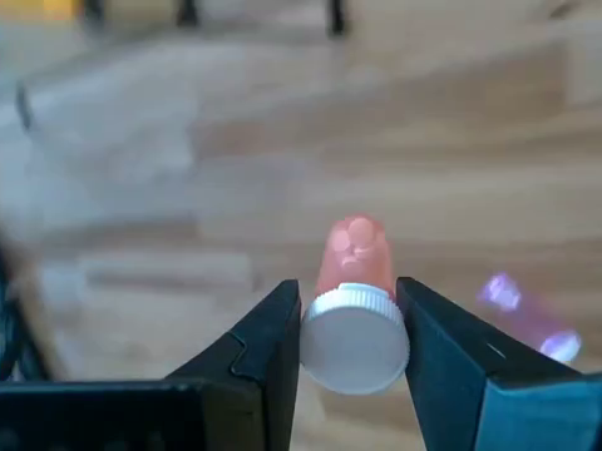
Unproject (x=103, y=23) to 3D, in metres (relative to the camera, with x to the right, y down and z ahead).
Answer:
(-0.175, -0.180, 0.364)

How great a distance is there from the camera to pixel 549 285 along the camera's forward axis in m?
0.257

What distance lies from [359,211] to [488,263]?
0.319ft

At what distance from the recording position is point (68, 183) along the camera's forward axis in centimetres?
47.3

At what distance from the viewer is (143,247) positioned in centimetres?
44.5

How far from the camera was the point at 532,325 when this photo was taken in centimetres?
27.2

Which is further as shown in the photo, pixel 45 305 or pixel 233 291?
pixel 45 305

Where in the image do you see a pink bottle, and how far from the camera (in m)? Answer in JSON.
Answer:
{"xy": [351, 251], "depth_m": 0.110}

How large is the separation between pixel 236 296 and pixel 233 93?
0.191 metres

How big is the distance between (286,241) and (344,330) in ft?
0.863

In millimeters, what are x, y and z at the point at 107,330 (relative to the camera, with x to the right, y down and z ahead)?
(-257, 139, 545)

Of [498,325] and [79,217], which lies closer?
[498,325]

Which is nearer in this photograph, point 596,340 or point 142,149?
point 596,340

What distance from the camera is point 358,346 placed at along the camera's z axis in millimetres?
87

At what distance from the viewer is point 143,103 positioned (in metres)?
0.373

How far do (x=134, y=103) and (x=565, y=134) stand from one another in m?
0.345

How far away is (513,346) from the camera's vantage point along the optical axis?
68 mm

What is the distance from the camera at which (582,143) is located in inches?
8.80
